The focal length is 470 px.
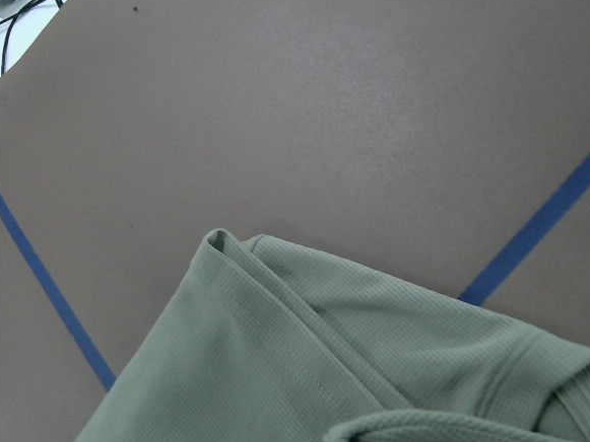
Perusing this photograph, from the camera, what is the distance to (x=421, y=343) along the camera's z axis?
220 millimetres

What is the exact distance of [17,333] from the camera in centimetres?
32.7

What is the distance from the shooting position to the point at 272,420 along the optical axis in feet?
0.79

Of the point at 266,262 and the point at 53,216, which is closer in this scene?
the point at 266,262

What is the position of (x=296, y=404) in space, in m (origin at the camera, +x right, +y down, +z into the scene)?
(0.000, 0.093, 0.237)

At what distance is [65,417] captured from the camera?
293mm

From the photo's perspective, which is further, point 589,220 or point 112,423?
point 112,423

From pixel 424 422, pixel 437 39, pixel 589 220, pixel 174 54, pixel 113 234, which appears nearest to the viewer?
pixel 424 422

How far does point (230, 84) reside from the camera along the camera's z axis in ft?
1.02

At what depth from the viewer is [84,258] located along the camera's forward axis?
321 millimetres

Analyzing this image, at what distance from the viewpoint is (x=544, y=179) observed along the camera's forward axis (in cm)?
22.4

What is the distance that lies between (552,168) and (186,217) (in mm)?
206

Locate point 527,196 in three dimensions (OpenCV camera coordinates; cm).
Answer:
(11.1, -1.2, 22.4)

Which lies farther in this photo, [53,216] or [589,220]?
[53,216]

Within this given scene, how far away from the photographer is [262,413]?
9.57 inches

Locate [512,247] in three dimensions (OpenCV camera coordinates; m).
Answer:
(0.102, 0.013, 0.221)

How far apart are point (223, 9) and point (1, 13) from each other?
1.540 ft

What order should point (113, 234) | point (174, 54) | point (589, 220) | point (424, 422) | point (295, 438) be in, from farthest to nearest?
1. point (174, 54)
2. point (113, 234)
3. point (295, 438)
4. point (589, 220)
5. point (424, 422)

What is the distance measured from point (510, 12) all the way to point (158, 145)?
0.23m

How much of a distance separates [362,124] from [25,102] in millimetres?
292

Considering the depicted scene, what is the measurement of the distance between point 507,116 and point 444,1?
0.08 meters

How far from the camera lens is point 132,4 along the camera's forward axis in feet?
1.22

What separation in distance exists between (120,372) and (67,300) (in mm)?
68
